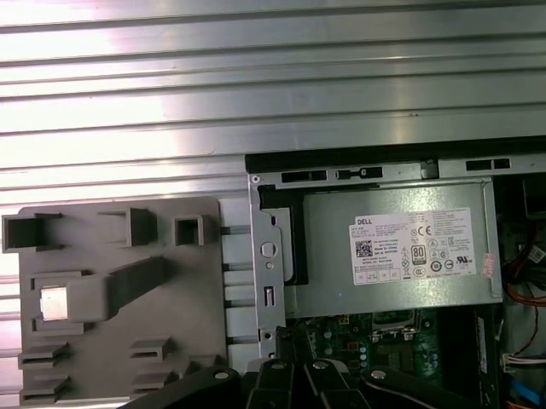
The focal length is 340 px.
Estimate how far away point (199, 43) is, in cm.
37.7
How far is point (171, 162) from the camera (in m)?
0.372
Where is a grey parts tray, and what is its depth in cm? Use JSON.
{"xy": [122, 290], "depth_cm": 25.6}
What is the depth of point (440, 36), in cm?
37.8
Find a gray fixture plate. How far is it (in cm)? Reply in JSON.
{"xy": [182, 310], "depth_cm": 36.1}
